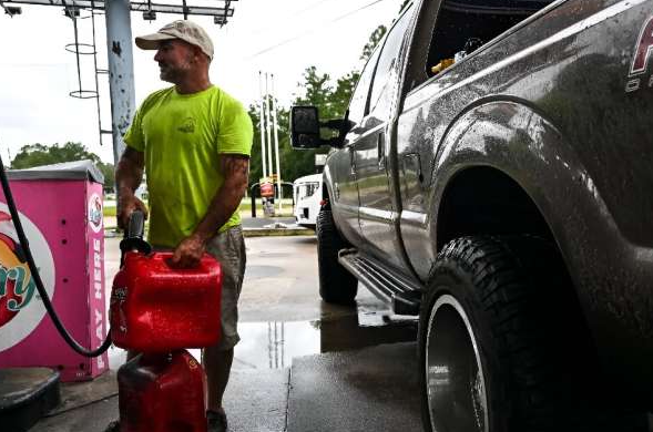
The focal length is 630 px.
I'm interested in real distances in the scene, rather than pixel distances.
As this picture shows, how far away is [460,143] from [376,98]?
1791mm

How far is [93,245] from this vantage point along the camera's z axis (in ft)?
12.0

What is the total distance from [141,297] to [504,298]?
50.6 inches

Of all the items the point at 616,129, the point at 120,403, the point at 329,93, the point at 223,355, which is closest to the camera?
the point at 616,129

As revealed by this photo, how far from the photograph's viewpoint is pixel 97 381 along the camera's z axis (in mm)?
3701

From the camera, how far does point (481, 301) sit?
64.8 inches

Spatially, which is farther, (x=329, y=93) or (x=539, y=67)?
(x=329, y=93)

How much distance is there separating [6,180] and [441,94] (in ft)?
6.19

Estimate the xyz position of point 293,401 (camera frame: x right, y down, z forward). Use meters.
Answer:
(-0.17, 0.98, 3.29)

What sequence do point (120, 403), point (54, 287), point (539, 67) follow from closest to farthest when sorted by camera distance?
point (539, 67), point (120, 403), point (54, 287)

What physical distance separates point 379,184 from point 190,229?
1.05 m

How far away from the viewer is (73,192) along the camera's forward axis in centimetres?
357

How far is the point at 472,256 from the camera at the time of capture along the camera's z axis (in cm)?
177

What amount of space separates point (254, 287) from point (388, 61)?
3.86 meters

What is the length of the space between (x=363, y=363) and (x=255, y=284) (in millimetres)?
3335

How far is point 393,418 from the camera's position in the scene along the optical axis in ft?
9.69

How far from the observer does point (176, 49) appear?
2.68 metres

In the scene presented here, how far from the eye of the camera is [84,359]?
3673mm

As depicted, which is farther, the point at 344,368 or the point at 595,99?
the point at 344,368

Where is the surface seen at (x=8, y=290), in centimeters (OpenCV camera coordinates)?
(-173, 41, 353)

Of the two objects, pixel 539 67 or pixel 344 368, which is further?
pixel 344 368

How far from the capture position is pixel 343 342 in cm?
450

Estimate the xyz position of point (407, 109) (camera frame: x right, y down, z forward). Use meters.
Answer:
(0.37, -0.48, 2.83)
